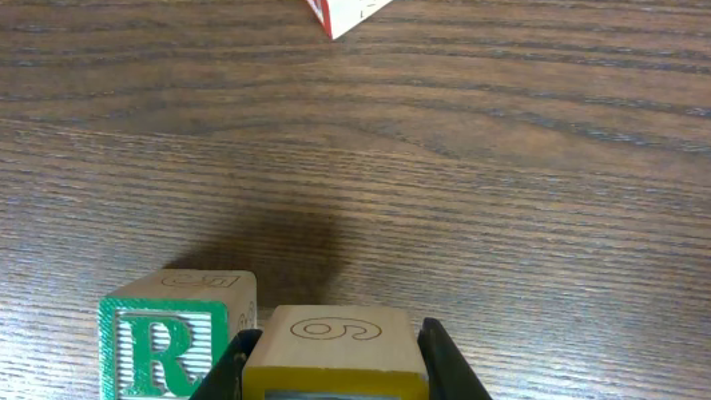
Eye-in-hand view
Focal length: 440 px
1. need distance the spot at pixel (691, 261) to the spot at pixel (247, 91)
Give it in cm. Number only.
13.5
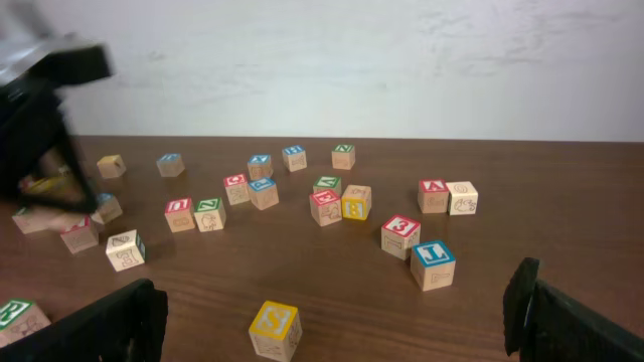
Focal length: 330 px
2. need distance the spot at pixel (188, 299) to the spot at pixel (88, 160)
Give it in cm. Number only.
51.5
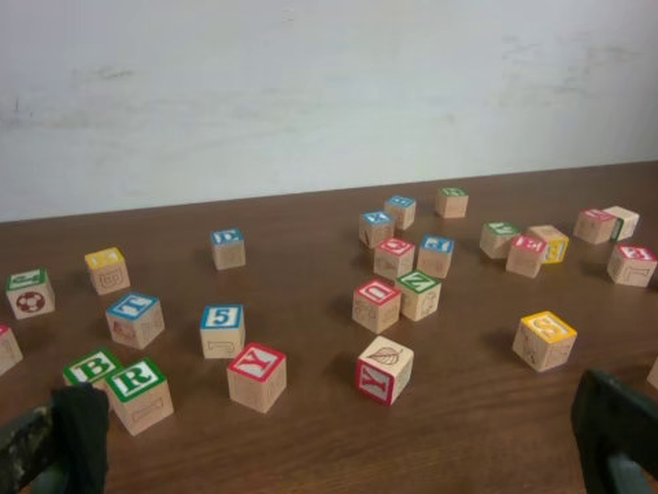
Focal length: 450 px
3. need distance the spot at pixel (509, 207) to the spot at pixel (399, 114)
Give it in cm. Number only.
20.3
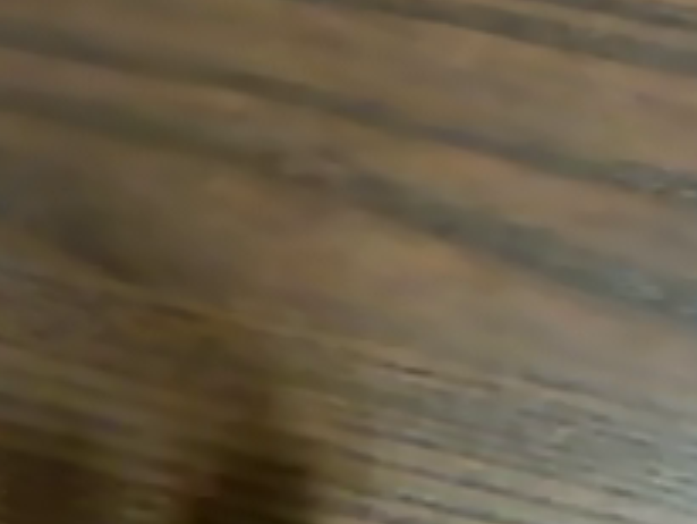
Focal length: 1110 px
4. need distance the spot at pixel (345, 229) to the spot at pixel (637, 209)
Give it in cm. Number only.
2.6
